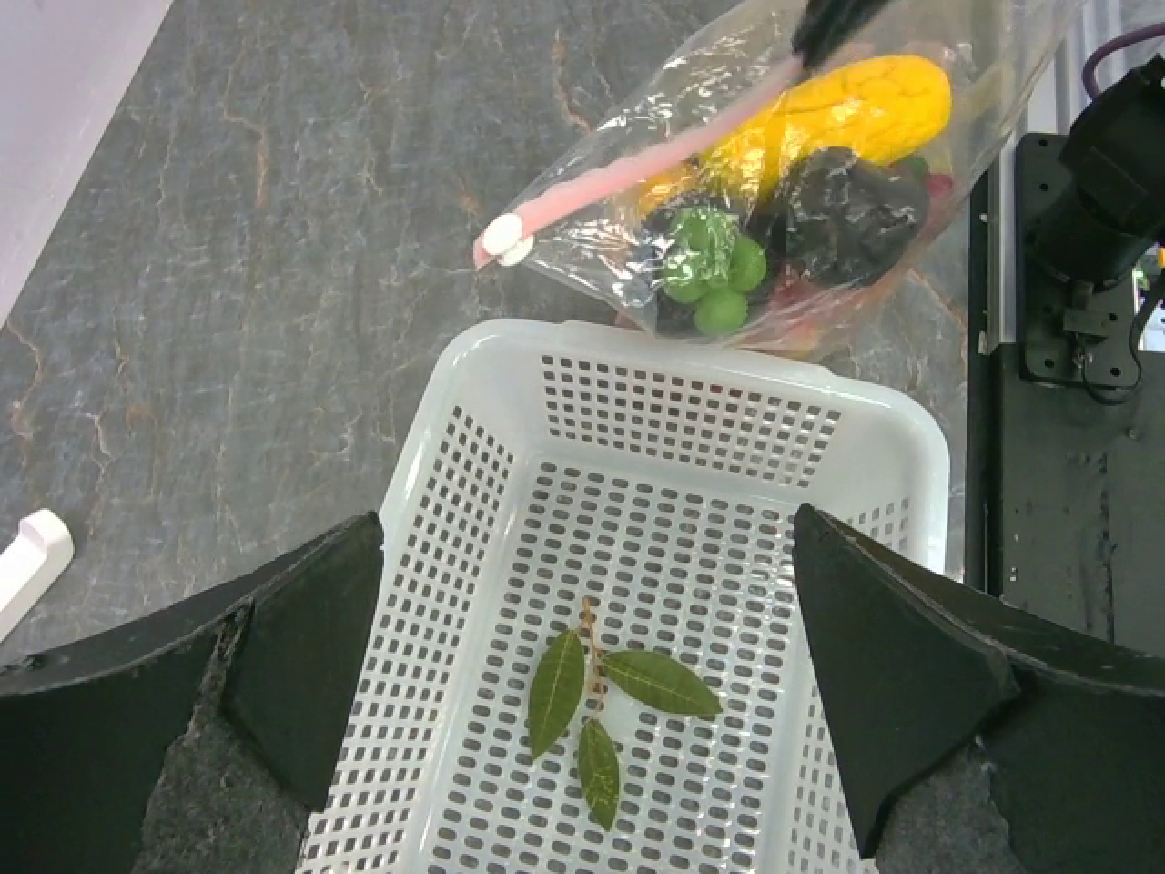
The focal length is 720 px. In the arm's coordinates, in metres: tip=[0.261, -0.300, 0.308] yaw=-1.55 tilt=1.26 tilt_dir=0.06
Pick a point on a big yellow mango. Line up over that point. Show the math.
Big yellow mango: at (880, 108)
Spot straight below the gripper: (646, 653)
Offset right in the picture ~ 0.110 m
Offset up in the picture ~ 0.196 m
Picture right, in the arm's axes = (cos(yaw), sin(yaw)) = (cos(-1.55), sin(-1.55)) = (0.021, -1.000)
Picture up, in the arm's axes = (-sin(yaw), cos(yaw)) = (1.000, 0.021)
Move = offset right * picture right + offset up * picture up = 0.110 * (0.021, -1.000) + 0.196 * (1.000, 0.021) = (0.198, -0.106) m
Target = tip + move = (0.261, -0.300) + (0.198, -0.106) = (0.459, -0.406) m
Length of the move = sqrt(0.198**2 + (-0.106)**2) = 0.225 m
Lined up to begin with (within 0.02 m)? 0.225 >= 0.02, so no
